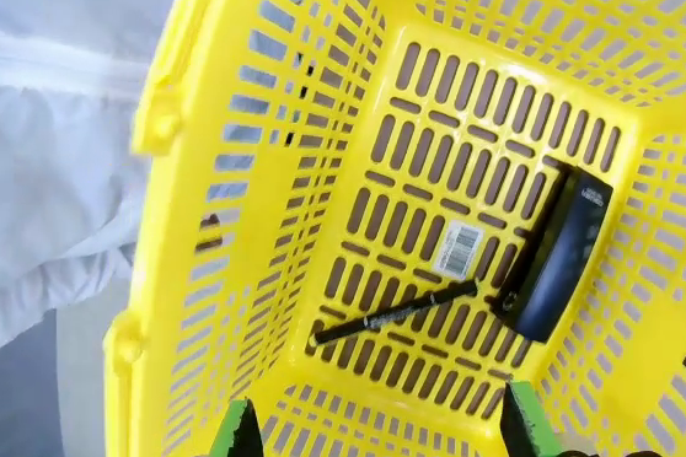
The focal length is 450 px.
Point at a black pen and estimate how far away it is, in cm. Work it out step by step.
Pixel: (396, 315)
Endpoints: (314, 342), (477, 285)
Size in the image = √((477 - 314)² + (342 - 285)²) = 173 px
Actual size ≈ 12.8 cm
Distance from the camera = focal length × actual size / size in the image = 450 × 12.8 / 173 = 33.3 cm
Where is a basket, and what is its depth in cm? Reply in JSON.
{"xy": [263, 213], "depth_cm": 21.2}
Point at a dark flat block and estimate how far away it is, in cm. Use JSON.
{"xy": [557, 256], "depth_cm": 25.0}
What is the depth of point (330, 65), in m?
0.209
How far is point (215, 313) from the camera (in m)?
0.207
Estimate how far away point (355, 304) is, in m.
0.330
